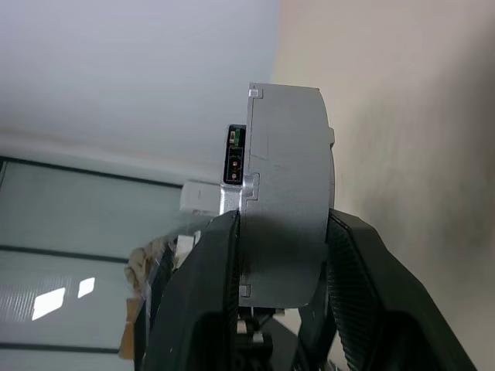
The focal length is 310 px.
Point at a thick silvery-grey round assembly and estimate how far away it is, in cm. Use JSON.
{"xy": [288, 201], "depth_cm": 9.0}
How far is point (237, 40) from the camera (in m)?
0.863
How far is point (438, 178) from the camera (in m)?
0.202
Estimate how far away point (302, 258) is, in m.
0.093
